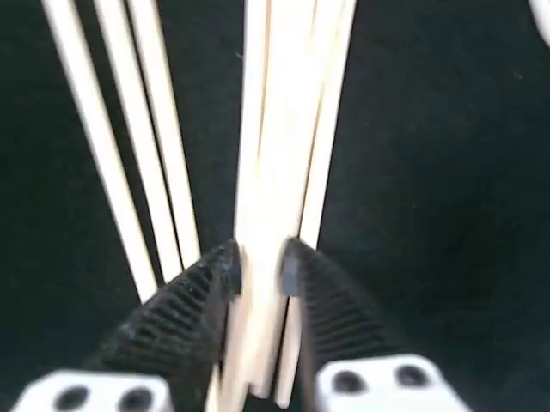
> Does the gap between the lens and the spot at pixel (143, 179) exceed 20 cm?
No.
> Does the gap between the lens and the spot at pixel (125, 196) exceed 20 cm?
No.
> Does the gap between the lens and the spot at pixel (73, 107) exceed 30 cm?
No.
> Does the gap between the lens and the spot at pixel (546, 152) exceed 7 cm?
Yes.
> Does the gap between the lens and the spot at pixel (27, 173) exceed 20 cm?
No.
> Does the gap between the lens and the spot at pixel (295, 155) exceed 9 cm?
Yes.
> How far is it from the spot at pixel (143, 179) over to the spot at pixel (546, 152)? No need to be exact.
Approximately 13 cm.
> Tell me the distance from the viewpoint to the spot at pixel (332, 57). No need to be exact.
Approximately 12 cm.
